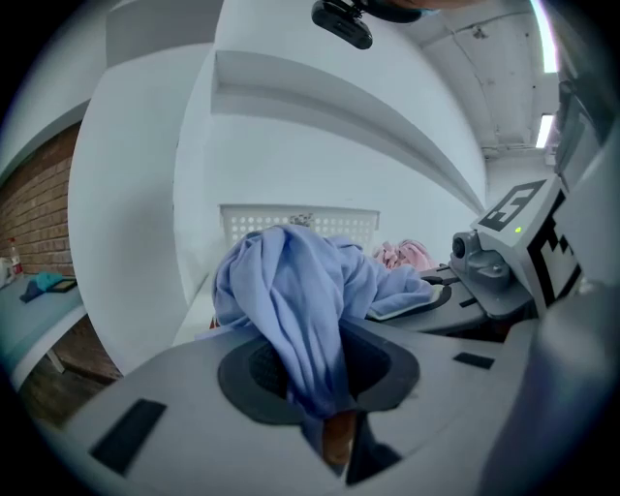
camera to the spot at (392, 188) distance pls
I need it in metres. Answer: It's roughly 0.731 metres from the lens.
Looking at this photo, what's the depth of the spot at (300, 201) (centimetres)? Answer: Approximately 53.4 centimetres.
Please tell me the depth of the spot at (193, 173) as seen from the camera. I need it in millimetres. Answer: I'd say 310 millimetres.
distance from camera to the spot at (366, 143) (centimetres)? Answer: Looks like 61.3 centimetres.
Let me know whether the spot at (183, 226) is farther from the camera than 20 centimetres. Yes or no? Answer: yes
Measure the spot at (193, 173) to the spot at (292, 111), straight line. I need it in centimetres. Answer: 43.4 centimetres
